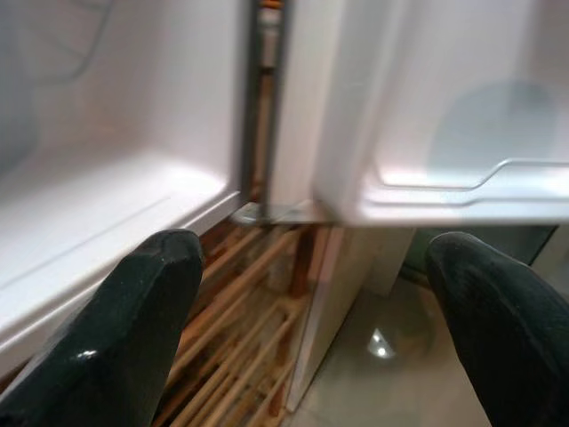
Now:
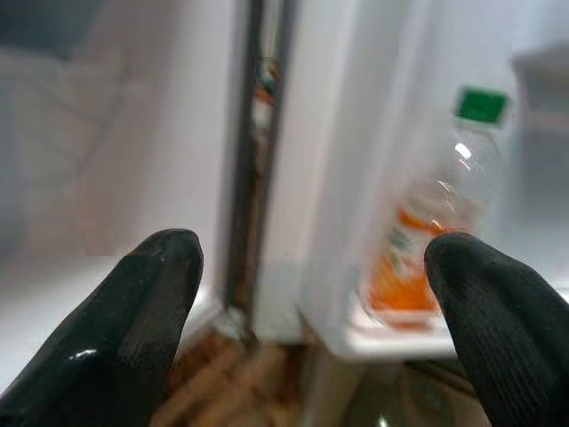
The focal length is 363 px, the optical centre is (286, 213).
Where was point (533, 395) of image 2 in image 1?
on the gripper
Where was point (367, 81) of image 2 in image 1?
out of view
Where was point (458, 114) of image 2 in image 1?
out of view
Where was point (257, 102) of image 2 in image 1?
out of view
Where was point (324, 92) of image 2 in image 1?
out of view
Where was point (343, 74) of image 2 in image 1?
out of view
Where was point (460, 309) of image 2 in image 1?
on the gripper
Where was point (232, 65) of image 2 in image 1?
out of view
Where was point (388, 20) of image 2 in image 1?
out of view
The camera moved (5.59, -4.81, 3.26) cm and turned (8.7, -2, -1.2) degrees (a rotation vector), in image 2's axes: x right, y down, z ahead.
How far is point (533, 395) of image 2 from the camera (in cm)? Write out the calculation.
Match in image 1: it moves with the camera, so can't triangulate
Estimated depth ≈ 6.1 cm
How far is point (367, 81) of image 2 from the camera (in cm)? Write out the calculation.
Match in image 1: out of view, so can't triangulate
Estimated depth ≈ 21.0 cm
